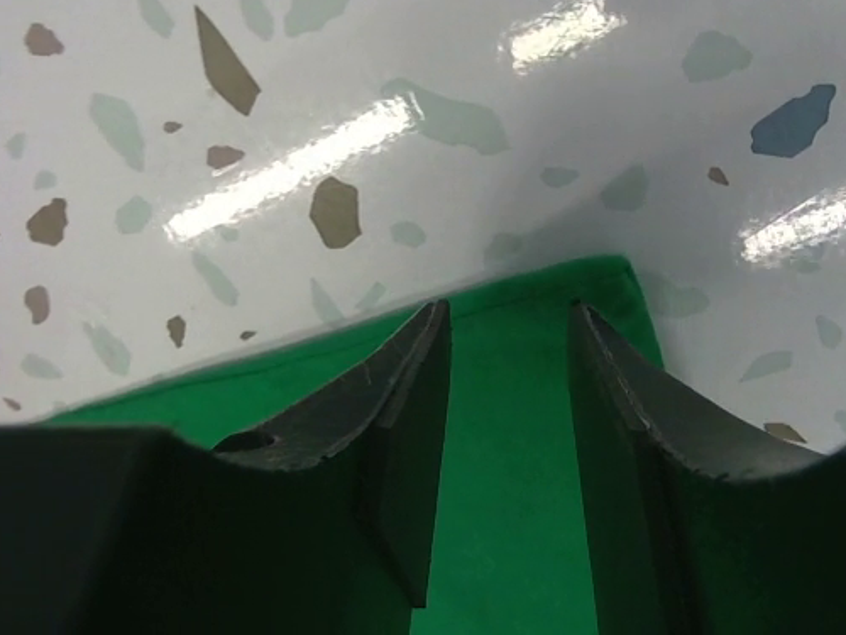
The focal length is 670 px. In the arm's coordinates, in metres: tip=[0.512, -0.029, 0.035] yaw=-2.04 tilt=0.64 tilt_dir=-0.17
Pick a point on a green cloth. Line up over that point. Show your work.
Green cloth: at (511, 559)
Spot straight below the gripper: (522, 292)
Offset right in the image ≈ -0.004 m
Offset up in the image ≈ -0.085 m
Image right, in the arm's axes = (cos(yaw), sin(yaw)) = (cos(-2.04), sin(-2.04)) = (-0.452, -0.892)
Image up, in the arm's axes = (-sin(yaw), cos(yaw)) = (0.892, -0.452)
Move = offset right × image right + offset up × image up = -0.004 × (-0.452, -0.892) + (-0.085) × (0.892, -0.452) = (-0.074, 0.042) m
Goal = tip + move = (0.512, -0.029) + (-0.074, 0.042) = (0.438, 0.013) m
Distance to move = √((-0.074)² + 0.042²) = 0.085 m
Lined up before moving (within 0.02 m)? 0.085 ≥ 0.02, so no
